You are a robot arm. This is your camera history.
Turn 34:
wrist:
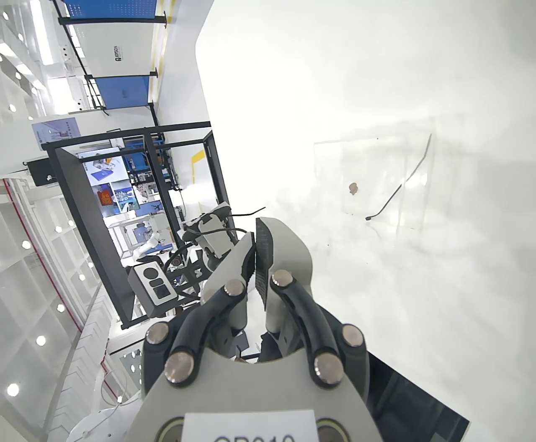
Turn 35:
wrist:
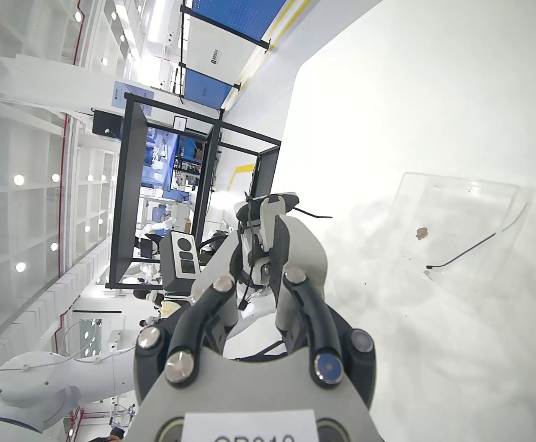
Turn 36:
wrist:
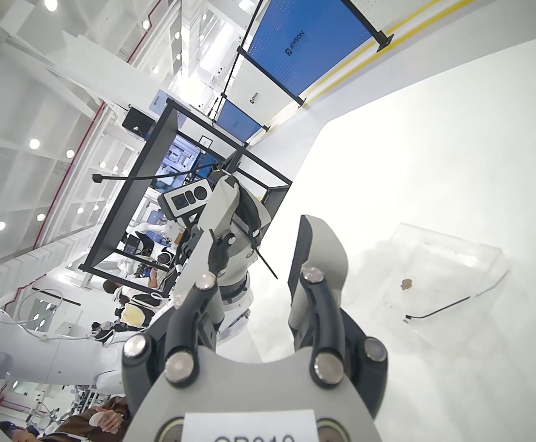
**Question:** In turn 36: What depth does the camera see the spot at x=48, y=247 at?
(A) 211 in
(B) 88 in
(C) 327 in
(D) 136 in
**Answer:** (D) 136 in

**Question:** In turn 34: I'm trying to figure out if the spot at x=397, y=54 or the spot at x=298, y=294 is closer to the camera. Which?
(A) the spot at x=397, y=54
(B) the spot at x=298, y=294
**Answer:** (B) the spot at x=298, y=294

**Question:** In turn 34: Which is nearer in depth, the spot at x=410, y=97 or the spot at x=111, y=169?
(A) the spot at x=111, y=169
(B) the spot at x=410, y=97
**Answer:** (B) the spot at x=410, y=97

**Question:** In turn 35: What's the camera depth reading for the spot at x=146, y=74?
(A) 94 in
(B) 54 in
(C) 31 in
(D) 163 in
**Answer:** (D) 163 in

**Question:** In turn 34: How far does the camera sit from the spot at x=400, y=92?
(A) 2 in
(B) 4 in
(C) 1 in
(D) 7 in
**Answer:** (D) 7 in

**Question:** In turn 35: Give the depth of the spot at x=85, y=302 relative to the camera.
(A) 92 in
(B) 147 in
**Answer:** (B) 147 in

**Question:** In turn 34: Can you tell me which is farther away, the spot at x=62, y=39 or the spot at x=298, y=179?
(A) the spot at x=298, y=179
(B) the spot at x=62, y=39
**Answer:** (B) the spot at x=62, y=39

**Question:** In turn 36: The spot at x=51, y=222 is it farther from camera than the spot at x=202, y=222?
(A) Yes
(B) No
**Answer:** (A) Yes

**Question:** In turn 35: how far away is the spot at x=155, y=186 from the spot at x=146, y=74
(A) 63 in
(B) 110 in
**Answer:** (B) 110 in

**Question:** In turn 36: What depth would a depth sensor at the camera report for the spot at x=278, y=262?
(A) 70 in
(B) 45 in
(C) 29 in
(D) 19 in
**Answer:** (D) 19 in

